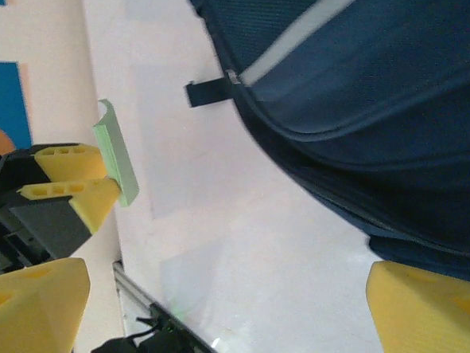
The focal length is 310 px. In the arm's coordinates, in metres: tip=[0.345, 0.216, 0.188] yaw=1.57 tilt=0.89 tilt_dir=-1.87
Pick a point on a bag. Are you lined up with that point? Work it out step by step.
Bag: at (351, 68)
Spot straight below the gripper: (394, 191)
Offset right in the image ≈ -0.014 m
Offset up in the image ≈ 0.063 m
Image right, in the arm's axes = (cos(yaw), sin(yaw)) = (cos(1.57), sin(1.57)) = (0.001, 1.000)
Image up, in the arm's axes = (-sin(yaw), cos(yaw)) = (-1.000, 0.001)
Move = offset right * image right + offset up * image up = -0.014 * (0.001, 1.000) + 0.063 * (-1.000, 0.001) = (-0.063, -0.014) m
Goal = tip + move = (0.345, 0.216) + (-0.063, -0.014) = (0.282, 0.202) m
Distance to move = sqrt((-0.063)^2 + (-0.014)^2) = 0.065 m
Lined up (within 0.02 m)? 0.065 >= 0.02, so no
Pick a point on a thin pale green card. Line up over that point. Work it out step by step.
Thin pale green card: at (107, 130)
Spot straight below the gripper: (394, 191)
Offset right in the image ≈ -0.156 m
Offset up in the image ≈ 0.025 m
Image right, in the arm's axes = (cos(yaw), sin(yaw)) = (cos(1.57), sin(1.57)) = (0.001, 1.000)
Image up, in the arm's axes = (-sin(yaw), cos(yaw)) = (-1.000, 0.001)
Move = offset right * image right + offset up * image up = -0.156 * (0.001, 1.000) + 0.025 * (-1.000, 0.001) = (-0.025, -0.156) m
Goal = tip + move = (0.345, 0.216) + (-0.025, -0.156) = (0.320, 0.060) m
Distance to move = sqrt((-0.025)^2 + (-0.156)^2) = 0.158 m
Lined up before moving (within 0.02 m)? 0.158 >= 0.02, so no
